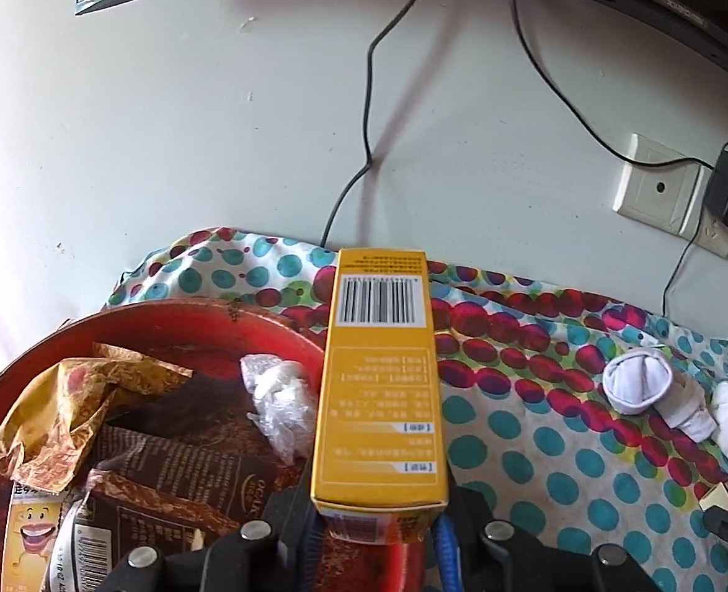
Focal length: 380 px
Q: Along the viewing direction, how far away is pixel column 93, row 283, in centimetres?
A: about 49.9 centimetres
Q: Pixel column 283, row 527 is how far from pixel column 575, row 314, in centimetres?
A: about 37.6 centimetres
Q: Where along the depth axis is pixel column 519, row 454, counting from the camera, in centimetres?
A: about 21.6 centimetres
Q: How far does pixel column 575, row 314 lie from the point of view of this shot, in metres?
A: about 0.358 metres
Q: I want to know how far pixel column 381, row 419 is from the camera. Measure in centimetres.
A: about 8.5 centimetres
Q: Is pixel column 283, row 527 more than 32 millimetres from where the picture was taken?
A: yes
